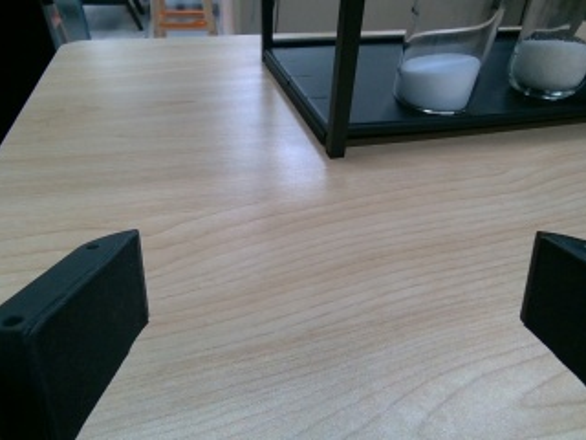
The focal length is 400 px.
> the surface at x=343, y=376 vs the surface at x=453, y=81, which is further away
The surface at x=453, y=81.
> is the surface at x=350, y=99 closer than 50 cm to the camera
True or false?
True.
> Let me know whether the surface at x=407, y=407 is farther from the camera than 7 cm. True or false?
True.
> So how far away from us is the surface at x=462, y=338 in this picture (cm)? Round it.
15 cm from the camera.
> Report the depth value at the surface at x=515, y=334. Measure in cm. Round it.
I'd estimate 16 cm.
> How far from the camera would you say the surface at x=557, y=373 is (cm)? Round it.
It's about 14 cm away.
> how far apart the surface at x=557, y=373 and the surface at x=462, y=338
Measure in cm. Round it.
~3 cm
